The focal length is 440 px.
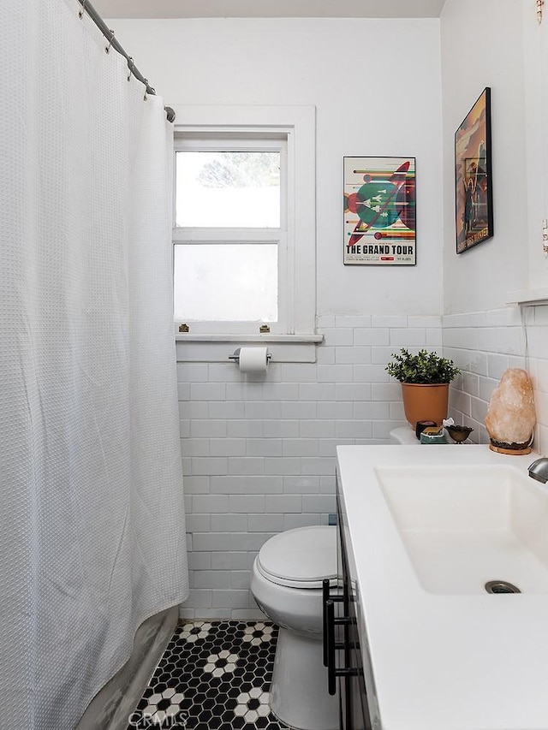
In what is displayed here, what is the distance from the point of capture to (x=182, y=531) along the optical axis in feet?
5.15

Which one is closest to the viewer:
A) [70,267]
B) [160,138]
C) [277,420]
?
[70,267]

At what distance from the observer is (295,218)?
1.87 metres

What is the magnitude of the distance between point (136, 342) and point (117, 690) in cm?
108

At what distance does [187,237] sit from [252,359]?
64 centimetres

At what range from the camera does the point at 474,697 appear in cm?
38

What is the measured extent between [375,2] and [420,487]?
1913 millimetres

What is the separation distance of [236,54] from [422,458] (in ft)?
5.96

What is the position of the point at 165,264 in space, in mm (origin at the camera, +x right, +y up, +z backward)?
(-388, 361, -1562)

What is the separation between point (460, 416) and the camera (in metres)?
1.66

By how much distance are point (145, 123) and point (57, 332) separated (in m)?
0.94

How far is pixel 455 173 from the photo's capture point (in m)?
1.69

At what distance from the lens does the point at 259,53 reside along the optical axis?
1861mm

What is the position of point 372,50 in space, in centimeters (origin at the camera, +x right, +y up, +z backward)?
(42, 133, -185)

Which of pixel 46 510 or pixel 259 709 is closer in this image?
pixel 46 510

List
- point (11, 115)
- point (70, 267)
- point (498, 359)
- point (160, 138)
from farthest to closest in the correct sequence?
point (160, 138) → point (498, 359) → point (70, 267) → point (11, 115)

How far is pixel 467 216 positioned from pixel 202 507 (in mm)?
1559

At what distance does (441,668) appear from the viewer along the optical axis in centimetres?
41

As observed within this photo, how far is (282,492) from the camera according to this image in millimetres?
1894

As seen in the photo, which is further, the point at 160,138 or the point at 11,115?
the point at 160,138

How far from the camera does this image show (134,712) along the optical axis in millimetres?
1415

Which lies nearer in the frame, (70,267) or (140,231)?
(70,267)

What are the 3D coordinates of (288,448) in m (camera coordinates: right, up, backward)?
(0.06, -0.36, -1.89)
